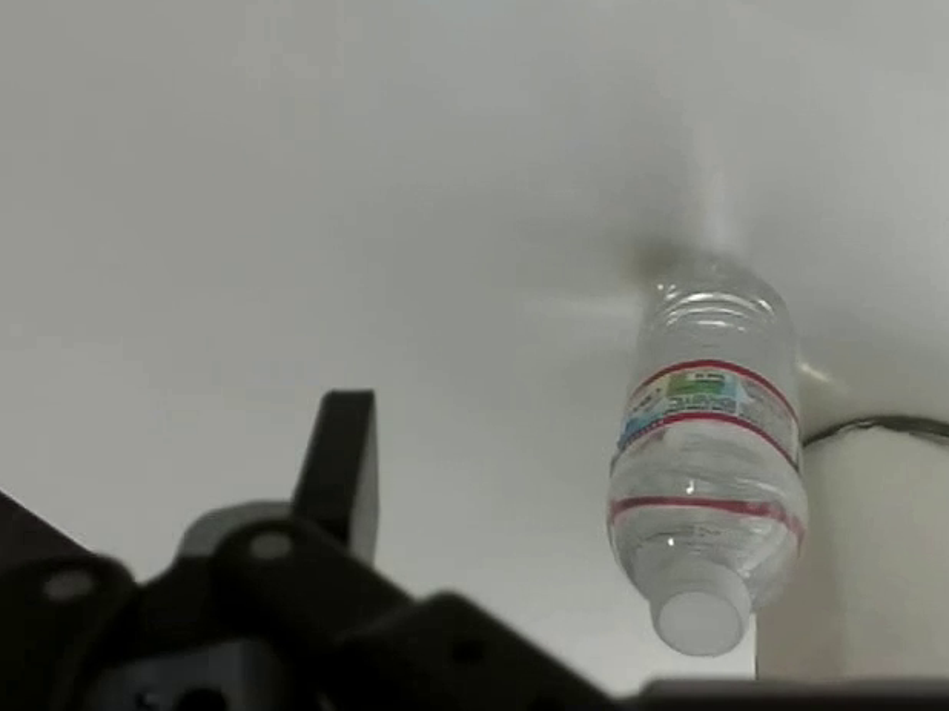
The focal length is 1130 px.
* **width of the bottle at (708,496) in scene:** 5.9 cm.
